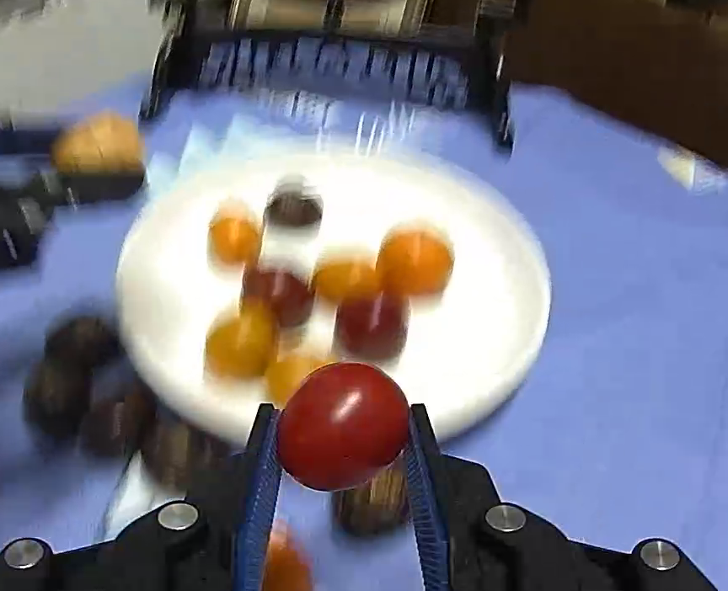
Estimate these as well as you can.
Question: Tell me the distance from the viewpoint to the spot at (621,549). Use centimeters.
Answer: Its depth is about 20.9 centimeters.

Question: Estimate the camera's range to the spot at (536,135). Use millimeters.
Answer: The depth is 534 millimeters.

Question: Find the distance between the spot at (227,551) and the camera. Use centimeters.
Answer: About 7.2 centimeters.

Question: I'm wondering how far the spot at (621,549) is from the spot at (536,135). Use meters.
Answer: Roughly 0.446 meters in a straight line.

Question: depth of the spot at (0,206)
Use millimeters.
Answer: It's 119 millimeters away.

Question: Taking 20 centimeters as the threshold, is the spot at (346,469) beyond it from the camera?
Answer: No

